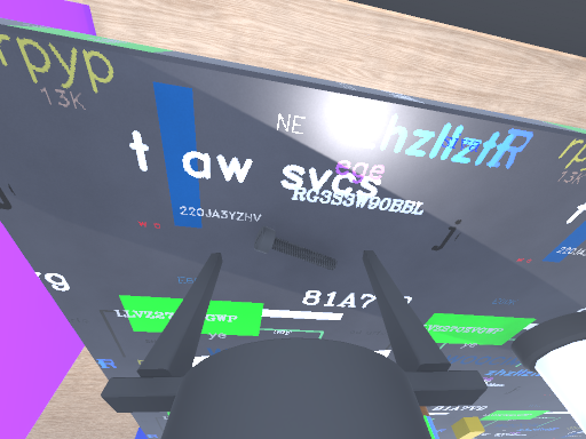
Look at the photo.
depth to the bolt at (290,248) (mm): 146
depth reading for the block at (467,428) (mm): 404
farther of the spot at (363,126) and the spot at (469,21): spot at (469,21)
